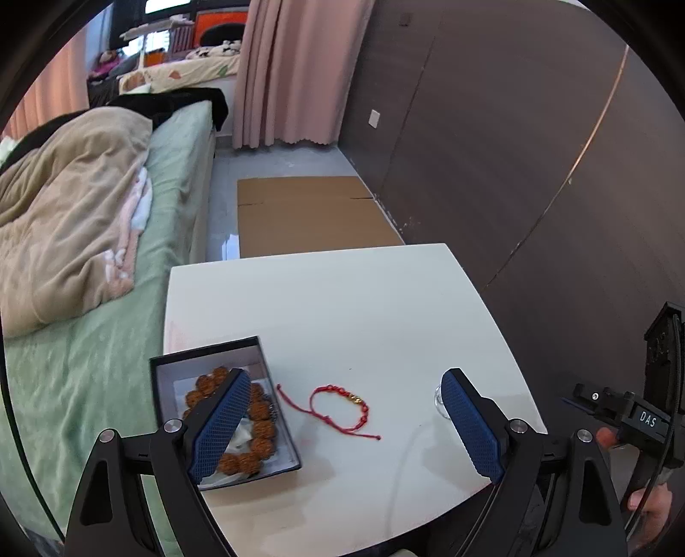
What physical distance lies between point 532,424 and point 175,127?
115.8cm

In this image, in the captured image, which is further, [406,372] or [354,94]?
[354,94]

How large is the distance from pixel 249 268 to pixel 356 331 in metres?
0.160

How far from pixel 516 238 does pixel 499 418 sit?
72.3cm

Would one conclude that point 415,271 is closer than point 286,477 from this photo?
No

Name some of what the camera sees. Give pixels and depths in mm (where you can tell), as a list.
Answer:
- bed [86, 300]
- dark wall panel [514, 150]: 541 mm
- white table [343, 309]: 323 mm
- brown bead bracelet [261, 441]
- red string bracelet [343, 405]
- black box [257, 469]: 174 mm

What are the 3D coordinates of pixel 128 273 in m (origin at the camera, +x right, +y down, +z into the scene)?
(-0.299, -0.034, 0.272)

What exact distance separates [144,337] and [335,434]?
24.6 cm

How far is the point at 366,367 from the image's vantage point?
0.931 feet

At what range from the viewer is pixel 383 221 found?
3.937ft

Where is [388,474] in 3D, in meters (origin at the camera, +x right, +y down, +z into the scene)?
(0.043, 0.173, 0.216)

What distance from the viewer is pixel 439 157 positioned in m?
0.828

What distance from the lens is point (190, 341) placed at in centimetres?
25.3

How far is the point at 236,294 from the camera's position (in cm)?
30.2

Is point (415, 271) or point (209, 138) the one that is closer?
point (415, 271)

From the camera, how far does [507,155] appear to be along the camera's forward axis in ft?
1.866

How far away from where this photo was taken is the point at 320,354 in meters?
0.282

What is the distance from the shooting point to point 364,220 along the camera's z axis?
1.172m
